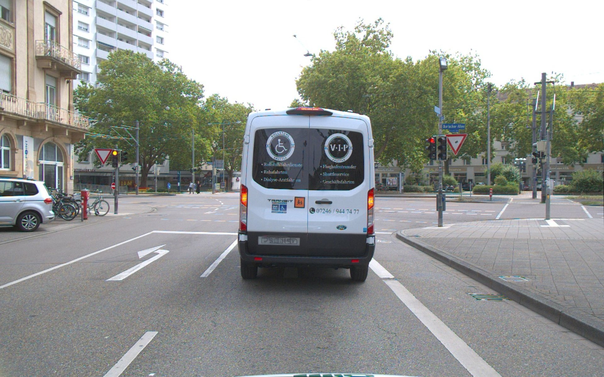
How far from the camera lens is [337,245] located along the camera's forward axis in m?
7.06

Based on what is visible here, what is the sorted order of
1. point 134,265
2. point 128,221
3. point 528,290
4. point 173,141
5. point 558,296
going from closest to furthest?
point 558,296 < point 528,290 < point 134,265 < point 128,221 < point 173,141

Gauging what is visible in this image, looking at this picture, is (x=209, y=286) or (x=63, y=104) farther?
(x=63, y=104)

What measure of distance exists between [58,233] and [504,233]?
45.2 feet

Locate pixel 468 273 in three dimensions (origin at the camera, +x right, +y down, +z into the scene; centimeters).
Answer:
(284, 148, 893)

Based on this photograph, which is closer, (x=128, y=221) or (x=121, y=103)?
(x=128, y=221)

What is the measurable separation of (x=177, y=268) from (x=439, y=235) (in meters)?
7.72

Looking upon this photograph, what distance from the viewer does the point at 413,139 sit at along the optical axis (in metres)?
67.7

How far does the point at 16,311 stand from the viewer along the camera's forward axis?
6.23 metres

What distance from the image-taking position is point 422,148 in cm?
7336

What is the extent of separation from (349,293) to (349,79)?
5479 cm

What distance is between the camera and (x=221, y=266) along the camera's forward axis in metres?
9.17

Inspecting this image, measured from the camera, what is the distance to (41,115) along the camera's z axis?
2795 cm

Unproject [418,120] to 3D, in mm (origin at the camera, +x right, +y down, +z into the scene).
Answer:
(12617, -7063, 57562)

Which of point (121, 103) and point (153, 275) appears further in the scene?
point (121, 103)

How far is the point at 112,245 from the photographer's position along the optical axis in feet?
43.4

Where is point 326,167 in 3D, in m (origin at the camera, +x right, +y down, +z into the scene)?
(0.27, -0.24, 7.03)

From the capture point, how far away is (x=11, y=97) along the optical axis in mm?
26718

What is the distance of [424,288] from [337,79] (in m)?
52.6

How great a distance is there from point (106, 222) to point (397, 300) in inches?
645

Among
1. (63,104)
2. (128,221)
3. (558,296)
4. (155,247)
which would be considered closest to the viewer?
(558,296)

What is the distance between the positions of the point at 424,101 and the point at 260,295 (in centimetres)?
5442

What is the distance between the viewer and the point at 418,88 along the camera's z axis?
195 feet
